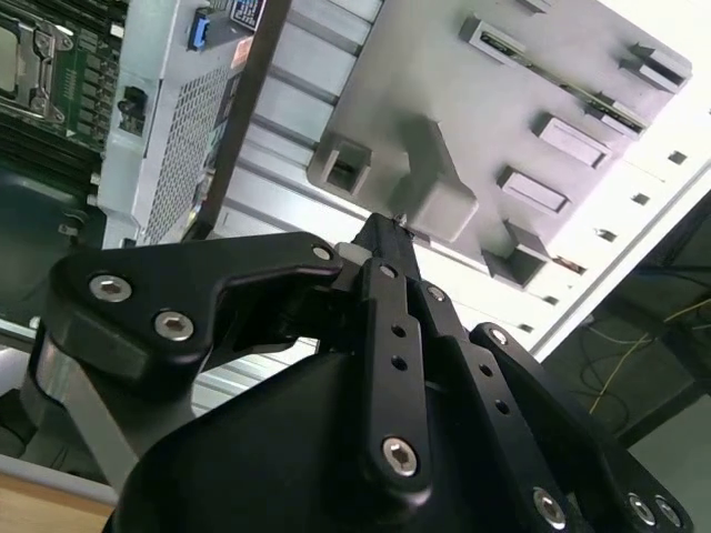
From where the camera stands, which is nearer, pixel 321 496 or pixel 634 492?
pixel 321 496

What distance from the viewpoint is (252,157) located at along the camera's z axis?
1.190ft

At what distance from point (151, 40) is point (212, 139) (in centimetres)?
14.7

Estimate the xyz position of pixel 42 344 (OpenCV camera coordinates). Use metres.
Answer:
(-0.053, 0.014, 0.074)

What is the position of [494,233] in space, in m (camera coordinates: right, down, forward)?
(0.124, -0.027, 0.385)

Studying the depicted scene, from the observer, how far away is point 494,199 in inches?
14.45

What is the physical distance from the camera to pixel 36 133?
0.34 m

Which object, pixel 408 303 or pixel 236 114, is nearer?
pixel 408 303

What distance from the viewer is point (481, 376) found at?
9.1 cm

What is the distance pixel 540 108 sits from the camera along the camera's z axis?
327 mm

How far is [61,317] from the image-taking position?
0.221 feet

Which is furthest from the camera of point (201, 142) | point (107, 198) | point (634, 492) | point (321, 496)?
point (201, 142)

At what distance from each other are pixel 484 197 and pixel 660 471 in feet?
5.93

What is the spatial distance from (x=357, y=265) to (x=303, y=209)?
26.8 centimetres

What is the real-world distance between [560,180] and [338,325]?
12.19 inches

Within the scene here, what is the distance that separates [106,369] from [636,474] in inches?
3.94

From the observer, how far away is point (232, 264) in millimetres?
93

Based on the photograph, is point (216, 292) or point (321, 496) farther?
point (216, 292)

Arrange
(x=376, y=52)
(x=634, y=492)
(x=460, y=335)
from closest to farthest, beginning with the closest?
(x=634, y=492) < (x=460, y=335) < (x=376, y=52)

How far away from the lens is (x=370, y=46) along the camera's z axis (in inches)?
12.23

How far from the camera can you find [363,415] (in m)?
0.07

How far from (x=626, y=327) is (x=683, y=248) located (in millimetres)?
326

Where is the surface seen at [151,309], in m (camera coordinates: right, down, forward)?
(-0.033, 0.007, 0.072)
